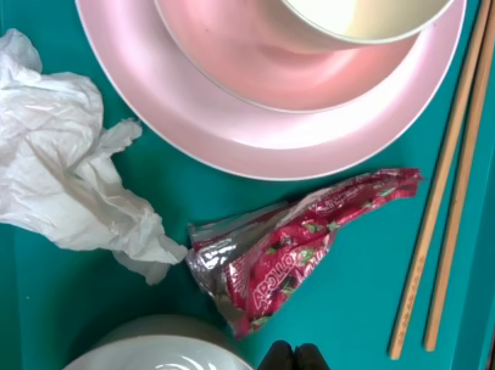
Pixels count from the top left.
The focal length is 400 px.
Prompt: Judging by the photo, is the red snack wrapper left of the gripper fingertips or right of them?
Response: left

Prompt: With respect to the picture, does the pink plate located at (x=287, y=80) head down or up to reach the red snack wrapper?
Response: down

